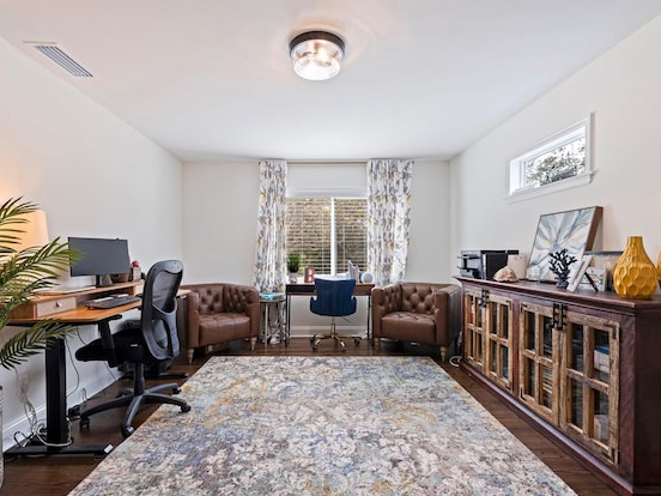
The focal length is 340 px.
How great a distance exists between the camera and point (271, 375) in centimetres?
343

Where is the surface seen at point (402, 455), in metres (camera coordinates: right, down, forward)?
(0.44, 1.27, 2.11)

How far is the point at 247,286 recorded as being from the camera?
4610 mm

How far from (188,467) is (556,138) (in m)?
3.65

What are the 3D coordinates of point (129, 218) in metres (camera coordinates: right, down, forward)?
(-2.18, -0.32, 3.60)

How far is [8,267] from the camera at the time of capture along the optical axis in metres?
1.67

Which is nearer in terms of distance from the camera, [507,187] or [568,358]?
[568,358]

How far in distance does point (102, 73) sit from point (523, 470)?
3868 millimetres

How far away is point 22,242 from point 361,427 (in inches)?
98.7

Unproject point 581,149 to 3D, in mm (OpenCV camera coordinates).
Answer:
(1993, -788, 2831)

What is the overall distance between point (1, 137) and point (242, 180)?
3.12 m

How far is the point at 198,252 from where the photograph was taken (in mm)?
5122

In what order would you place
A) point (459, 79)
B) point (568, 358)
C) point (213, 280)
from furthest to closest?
point (213, 280) > point (459, 79) > point (568, 358)

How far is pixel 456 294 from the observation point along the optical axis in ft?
14.7

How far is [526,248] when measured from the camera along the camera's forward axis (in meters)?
3.38

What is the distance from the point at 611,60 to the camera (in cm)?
241

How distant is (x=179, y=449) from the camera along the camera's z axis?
212 centimetres

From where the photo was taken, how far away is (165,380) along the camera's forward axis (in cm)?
330

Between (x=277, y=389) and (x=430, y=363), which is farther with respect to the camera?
(x=430, y=363)

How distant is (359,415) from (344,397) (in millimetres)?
338

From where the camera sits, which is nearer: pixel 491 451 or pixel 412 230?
pixel 491 451

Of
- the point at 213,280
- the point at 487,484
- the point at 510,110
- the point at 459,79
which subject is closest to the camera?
the point at 487,484

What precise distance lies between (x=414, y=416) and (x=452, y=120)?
9.35ft
